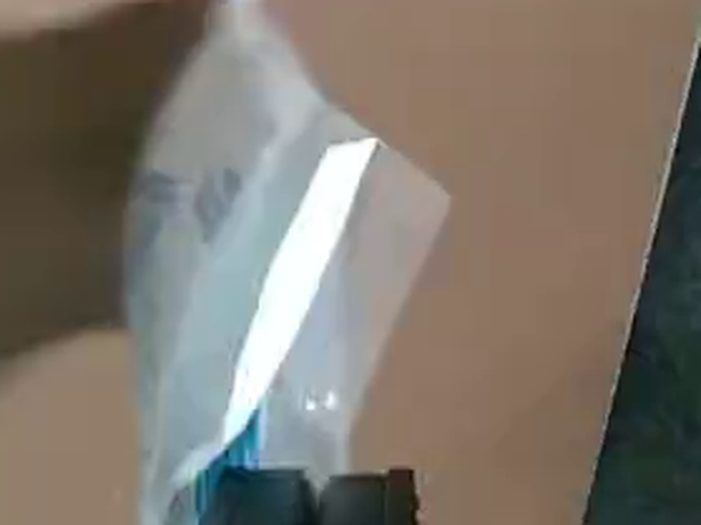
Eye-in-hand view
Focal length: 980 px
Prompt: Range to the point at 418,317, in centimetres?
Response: 50.5

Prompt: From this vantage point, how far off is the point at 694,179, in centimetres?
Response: 66.9

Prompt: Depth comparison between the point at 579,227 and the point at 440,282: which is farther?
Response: point at 579,227

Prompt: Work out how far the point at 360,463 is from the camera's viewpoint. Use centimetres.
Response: 52.4

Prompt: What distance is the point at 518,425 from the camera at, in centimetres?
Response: 64.7

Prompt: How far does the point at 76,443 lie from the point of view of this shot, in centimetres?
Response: 37.1

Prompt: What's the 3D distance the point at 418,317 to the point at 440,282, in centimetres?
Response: 2.2

